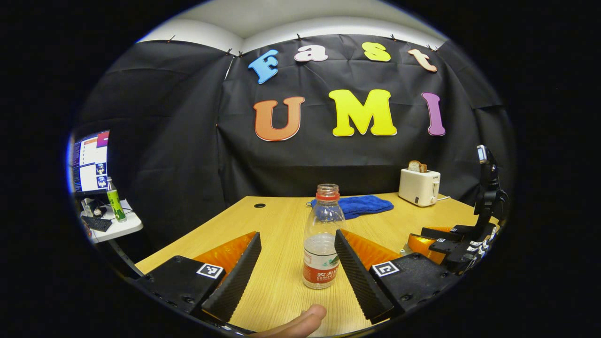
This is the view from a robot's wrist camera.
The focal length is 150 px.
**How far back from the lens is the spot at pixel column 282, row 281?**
Somewhere near 20.3cm.

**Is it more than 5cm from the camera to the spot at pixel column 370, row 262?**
yep

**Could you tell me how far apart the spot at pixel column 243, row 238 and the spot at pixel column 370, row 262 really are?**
Looks like 11.3cm.

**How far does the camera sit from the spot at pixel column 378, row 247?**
Around 9.6cm.

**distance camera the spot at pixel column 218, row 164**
It's roughly 79.8cm from the lens.

